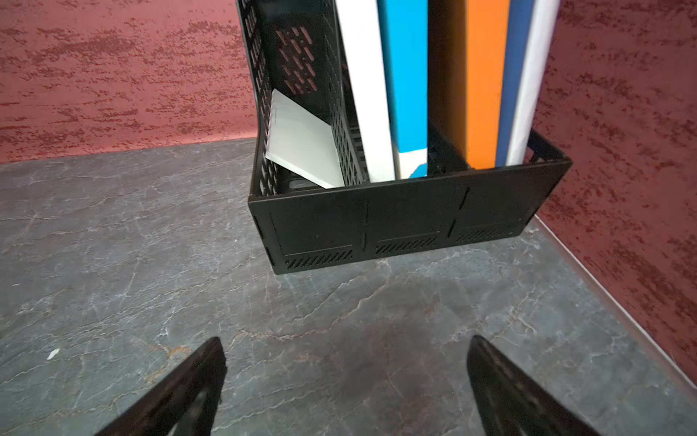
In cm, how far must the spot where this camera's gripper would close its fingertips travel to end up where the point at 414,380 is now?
11.3

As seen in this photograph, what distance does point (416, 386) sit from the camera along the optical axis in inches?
6.84

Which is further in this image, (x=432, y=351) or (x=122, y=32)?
(x=122, y=32)

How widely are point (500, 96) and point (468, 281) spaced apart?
146mm

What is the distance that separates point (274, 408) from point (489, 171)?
224 mm

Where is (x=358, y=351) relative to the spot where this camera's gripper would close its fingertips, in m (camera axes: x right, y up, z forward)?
(0.010, -0.049, 0.094)

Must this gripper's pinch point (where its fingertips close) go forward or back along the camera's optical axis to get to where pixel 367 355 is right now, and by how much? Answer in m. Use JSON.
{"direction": "forward", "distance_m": 0.093}

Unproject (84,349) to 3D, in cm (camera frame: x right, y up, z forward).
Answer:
(-20.8, -10.1, 19.5)

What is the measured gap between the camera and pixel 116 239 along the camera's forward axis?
269mm

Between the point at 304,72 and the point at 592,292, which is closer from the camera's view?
the point at 592,292

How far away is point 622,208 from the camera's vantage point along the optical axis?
244 millimetres

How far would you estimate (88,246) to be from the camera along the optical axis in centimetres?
26.3

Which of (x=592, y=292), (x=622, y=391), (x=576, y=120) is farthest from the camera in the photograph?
(x=576, y=120)

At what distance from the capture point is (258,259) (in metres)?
0.248

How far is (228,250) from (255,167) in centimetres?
10.3

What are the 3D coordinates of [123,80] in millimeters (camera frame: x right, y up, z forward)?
(-309, 174, 342)

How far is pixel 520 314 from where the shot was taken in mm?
205

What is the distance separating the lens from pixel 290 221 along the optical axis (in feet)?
0.625

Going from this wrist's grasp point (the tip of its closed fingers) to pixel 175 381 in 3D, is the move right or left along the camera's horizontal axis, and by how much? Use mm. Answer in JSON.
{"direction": "left", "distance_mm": 50}

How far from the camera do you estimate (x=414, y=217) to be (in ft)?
0.688

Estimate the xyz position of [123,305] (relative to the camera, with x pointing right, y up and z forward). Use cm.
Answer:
(-19.8, -7.6, 21.9)

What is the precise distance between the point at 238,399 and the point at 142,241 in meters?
0.199

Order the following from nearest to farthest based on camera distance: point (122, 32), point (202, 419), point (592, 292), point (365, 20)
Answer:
point (202, 419)
point (365, 20)
point (592, 292)
point (122, 32)

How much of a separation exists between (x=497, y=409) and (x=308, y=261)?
171mm

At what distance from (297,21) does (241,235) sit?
26.0 centimetres

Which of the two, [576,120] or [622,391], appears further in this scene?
[576,120]

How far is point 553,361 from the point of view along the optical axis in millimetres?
182
